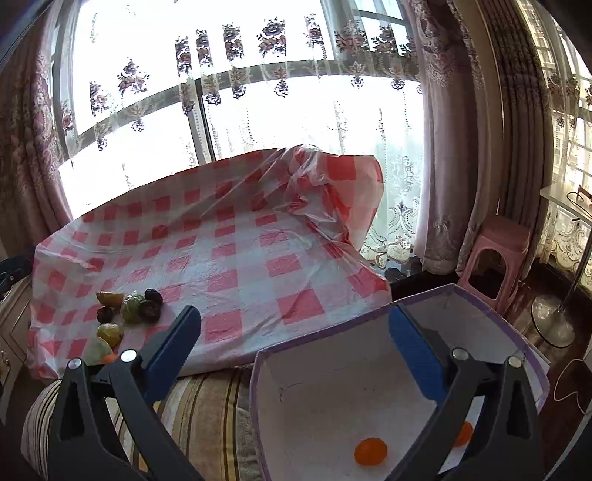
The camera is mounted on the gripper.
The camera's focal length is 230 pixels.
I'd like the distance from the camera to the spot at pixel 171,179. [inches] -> 26.8in
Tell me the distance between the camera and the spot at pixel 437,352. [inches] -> 2.5in
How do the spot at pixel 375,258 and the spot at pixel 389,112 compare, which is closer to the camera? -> the spot at pixel 389,112
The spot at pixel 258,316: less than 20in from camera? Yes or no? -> yes
